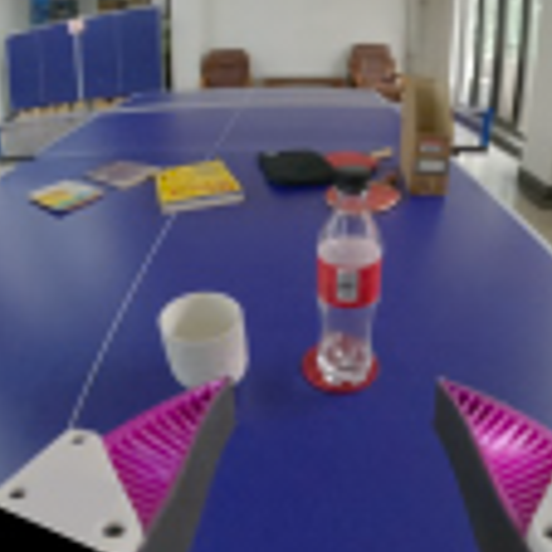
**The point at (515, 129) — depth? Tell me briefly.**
It's roughly 408.0 centimetres from the lens.

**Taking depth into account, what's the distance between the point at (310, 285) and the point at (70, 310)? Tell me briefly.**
Approximately 37.9 centimetres.

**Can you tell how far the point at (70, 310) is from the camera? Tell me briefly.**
The point at (70, 310) sits about 61.1 centimetres away.

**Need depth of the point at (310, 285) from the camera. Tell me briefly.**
About 65.6 centimetres from the camera.

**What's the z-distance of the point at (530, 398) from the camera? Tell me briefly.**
The depth is 41.9 centimetres.

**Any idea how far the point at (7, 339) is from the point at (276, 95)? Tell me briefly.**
My estimate is 219.4 centimetres.

